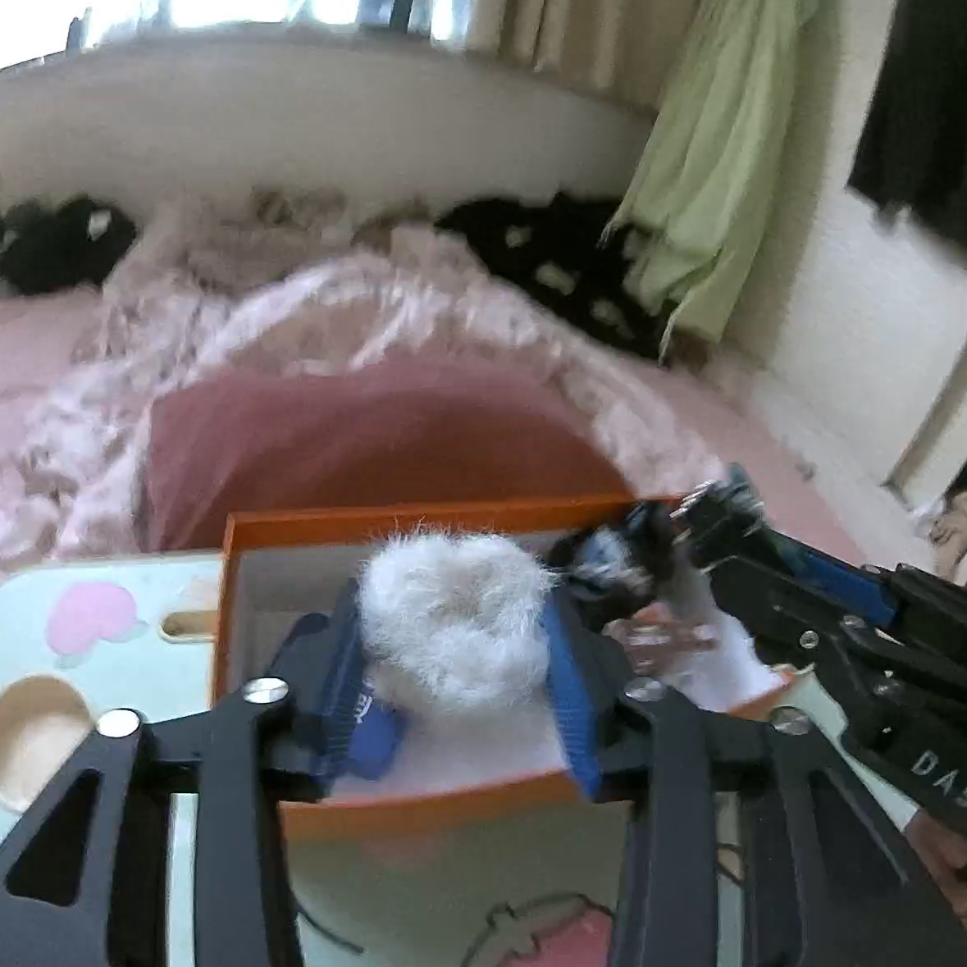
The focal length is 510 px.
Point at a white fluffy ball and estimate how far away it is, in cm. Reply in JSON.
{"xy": [451, 610], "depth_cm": 10.6}
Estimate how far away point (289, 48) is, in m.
0.81
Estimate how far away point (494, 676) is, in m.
0.10
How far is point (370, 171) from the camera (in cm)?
104.5
